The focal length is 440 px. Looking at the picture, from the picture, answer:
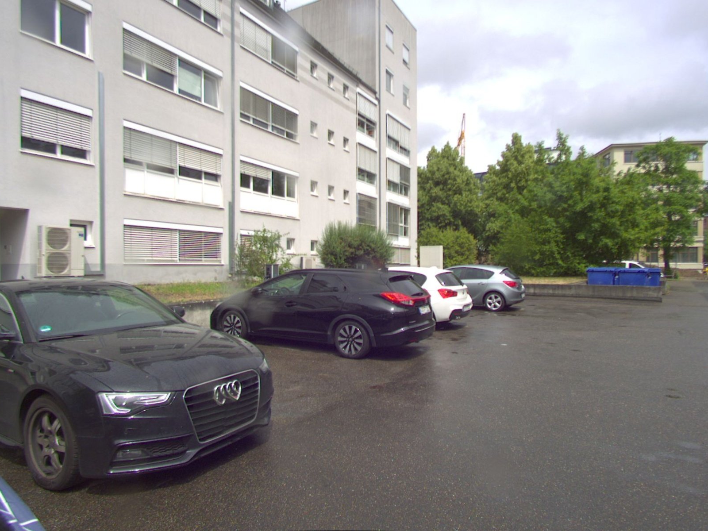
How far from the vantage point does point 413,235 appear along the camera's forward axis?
35.6 metres

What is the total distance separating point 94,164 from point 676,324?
54.8 ft

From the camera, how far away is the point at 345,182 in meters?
26.1

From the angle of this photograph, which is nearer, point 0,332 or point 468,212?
point 0,332

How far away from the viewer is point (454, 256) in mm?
29171

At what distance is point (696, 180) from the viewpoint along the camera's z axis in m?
47.5

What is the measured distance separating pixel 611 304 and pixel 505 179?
30294 mm

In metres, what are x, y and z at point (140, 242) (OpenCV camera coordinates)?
(-7.06, -0.75, 14.41)

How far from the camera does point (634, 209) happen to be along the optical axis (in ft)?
83.4

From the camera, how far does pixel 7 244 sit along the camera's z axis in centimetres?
1205

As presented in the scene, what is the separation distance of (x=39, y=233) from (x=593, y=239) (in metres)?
26.0

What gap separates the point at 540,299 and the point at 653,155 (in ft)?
140

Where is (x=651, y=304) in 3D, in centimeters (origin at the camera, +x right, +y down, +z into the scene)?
(1066, 137, 1612)

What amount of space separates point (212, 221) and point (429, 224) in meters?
29.4

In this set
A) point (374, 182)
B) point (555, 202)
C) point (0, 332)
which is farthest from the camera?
point (374, 182)

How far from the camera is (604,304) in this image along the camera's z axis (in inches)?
663

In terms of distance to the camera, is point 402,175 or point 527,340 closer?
point 527,340

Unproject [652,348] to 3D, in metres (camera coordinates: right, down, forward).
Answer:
(5.32, 1.45, 8.04)

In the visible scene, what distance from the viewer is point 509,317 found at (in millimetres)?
13265

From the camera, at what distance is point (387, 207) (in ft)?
102

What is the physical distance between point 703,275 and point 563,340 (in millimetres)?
69344

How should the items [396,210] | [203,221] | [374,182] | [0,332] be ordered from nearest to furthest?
[0,332]
[203,221]
[374,182]
[396,210]

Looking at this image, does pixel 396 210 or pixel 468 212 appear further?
pixel 468 212
